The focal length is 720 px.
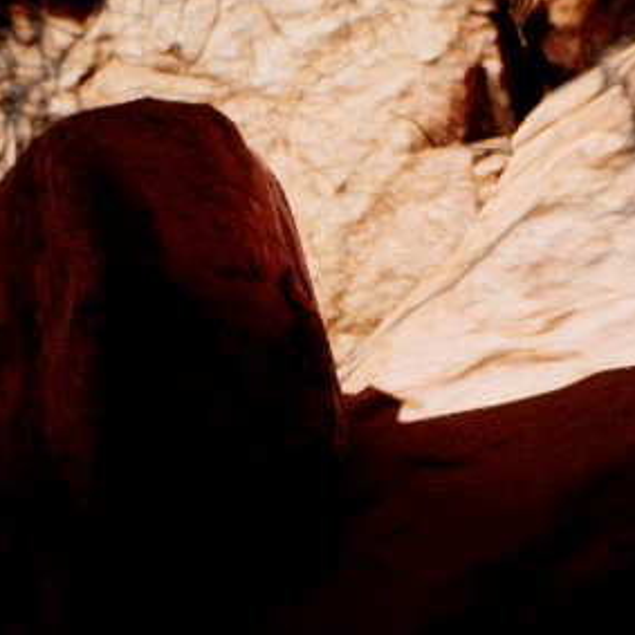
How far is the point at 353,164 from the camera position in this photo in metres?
14.5

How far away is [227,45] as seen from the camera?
1865 cm

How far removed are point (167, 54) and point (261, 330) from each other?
51.3ft

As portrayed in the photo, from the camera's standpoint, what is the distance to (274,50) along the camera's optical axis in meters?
18.5

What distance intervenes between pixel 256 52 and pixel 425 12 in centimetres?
401

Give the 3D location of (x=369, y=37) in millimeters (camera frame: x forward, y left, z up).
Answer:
(18233, -1209, 6210)

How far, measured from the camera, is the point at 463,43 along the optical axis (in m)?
18.0

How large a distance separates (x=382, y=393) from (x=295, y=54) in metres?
12.6

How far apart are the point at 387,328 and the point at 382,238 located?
253cm

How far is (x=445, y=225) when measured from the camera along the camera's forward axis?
1339cm

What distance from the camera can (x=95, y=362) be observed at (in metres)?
4.25

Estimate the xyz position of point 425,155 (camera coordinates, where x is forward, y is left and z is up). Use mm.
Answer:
(14982, -2123, 2988)

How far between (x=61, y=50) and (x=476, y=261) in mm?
11943

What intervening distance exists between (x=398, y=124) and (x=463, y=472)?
1122 cm

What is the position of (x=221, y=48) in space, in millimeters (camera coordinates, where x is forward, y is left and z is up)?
(18627, 2262, 6094)

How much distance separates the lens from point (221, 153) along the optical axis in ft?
17.4

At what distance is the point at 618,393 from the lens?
18.6 feet

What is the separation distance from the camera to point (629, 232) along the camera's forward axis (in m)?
10.7
